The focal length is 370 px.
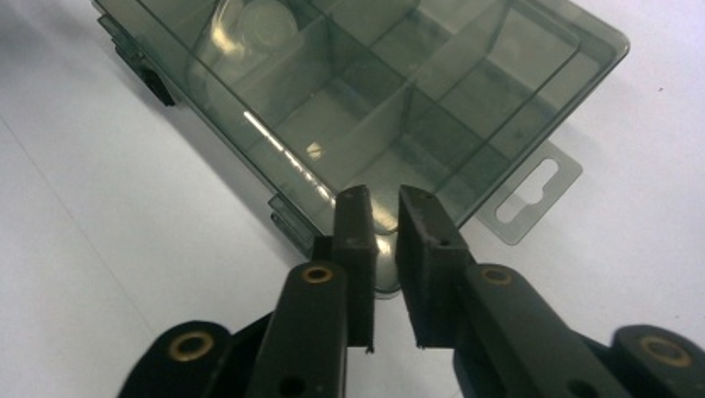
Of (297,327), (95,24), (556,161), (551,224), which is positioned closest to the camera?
(297,327)

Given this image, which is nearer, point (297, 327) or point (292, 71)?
point (297, 327)

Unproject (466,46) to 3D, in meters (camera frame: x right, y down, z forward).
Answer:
(0.049, -0.066, 0.159)

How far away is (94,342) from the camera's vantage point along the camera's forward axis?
156 mm

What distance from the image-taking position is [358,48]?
15.1cm

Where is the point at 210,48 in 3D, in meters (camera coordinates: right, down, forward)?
(-0.060, -0.065, 0.156)

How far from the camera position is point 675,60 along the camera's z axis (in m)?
0.19

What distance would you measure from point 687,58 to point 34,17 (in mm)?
362

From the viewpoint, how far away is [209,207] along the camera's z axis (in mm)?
173

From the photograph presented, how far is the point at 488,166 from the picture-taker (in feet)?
0.41

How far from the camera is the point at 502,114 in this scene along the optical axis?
18.0cm

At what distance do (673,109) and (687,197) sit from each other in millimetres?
46

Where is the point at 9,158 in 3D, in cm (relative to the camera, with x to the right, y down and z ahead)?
(-17.6, -2.1, 18.7)

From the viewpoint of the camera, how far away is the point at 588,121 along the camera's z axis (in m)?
0.18

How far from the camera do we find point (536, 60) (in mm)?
173

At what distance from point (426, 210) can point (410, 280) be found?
0.055 ft

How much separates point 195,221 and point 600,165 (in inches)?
7.51

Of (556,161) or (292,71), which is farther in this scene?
(292,71)

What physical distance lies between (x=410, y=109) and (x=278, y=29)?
7.0 cm

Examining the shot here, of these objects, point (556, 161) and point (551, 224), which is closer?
point (556, 161)

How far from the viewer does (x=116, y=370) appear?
152 millimetres

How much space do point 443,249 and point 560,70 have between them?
4.16 inches

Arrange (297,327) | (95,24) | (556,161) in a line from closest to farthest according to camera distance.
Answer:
(297,327) → (556,161) → (95,24)
